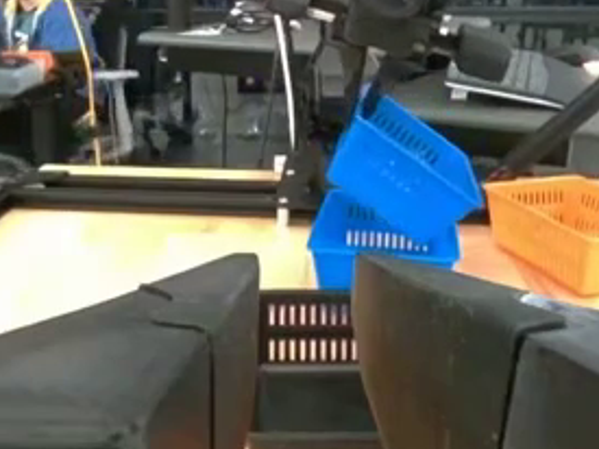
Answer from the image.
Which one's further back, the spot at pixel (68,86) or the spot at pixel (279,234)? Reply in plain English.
The spot at pixel (68,86) is farther.

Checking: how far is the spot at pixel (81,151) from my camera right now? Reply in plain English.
2662 mm or so.

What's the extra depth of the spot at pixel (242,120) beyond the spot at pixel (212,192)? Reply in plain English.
2491 mm more distance.

